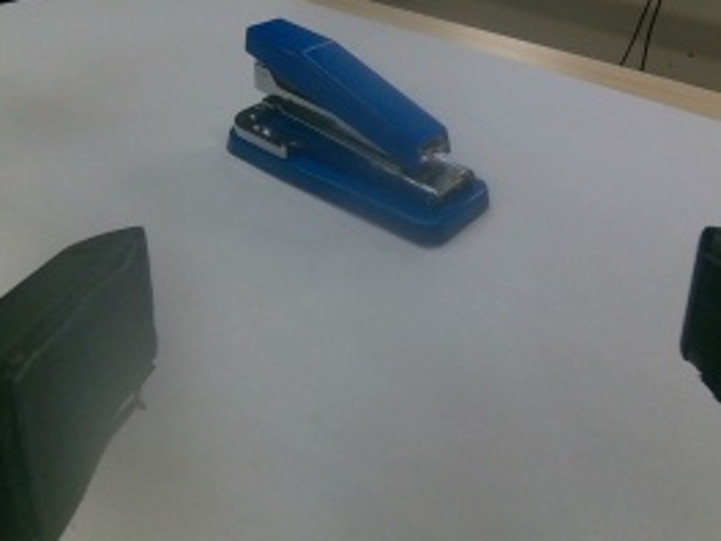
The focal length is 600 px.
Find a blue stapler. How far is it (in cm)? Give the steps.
Location: (337, 132)
Opposite edges: (327, 198), (384, 83)
Span in pixels = sqrt((384 - 327)^2 + (198 - 83)^2) = 128 px
True span ≈ 5.7 cm
Depth = focal length * true span / span in pixels = 600 * 5.7 / 128 = 26.7 cm
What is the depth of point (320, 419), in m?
0.178
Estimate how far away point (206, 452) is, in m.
0.168
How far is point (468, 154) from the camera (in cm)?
30.9
